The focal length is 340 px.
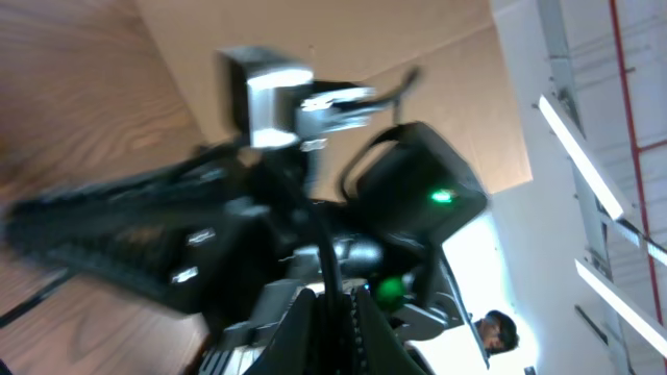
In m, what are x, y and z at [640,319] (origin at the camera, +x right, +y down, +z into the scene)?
(2.626, 1.133, 2.892)

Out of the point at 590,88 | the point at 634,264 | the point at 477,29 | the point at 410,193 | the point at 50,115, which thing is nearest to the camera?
the point at 410,193

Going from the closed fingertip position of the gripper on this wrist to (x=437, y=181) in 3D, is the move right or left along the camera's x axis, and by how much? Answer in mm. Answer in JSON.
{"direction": "right", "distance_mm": 57}

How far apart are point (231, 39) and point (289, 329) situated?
897mm

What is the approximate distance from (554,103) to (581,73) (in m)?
0.326

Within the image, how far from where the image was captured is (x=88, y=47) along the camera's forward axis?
0.629m

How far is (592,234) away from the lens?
344.4cm

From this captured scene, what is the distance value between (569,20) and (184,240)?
3.426 metres

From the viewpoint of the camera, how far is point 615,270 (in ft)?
10.730

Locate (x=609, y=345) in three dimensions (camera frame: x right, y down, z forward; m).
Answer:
(3.145, 1.812, 3.855)

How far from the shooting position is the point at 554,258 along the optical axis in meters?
3.747

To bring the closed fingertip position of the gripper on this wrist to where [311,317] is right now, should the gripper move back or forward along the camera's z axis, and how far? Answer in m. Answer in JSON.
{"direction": "back", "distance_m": 0.020}

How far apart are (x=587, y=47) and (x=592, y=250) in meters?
2.099

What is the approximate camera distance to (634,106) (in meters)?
2.722

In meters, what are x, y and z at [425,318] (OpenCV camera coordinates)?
(0.064, 0.092, 0.239)

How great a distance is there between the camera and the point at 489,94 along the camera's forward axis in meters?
0.827

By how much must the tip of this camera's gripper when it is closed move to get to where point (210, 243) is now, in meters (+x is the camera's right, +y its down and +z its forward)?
(-0.055, -0.009, 0.056)

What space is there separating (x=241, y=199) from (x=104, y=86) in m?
0.653

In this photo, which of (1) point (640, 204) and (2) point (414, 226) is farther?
(1) point (640, 204)

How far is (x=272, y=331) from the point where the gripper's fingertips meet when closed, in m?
0.077

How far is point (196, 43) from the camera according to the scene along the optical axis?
844mm

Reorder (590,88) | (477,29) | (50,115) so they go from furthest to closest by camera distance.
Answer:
(590,88), (477,29), (50,115)

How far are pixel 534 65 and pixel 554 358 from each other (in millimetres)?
3544

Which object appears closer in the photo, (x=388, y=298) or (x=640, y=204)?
(x=388, y=298)

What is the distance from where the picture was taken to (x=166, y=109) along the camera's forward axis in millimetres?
796

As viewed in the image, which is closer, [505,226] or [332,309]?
[332,309]

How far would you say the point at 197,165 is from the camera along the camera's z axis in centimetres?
17.2
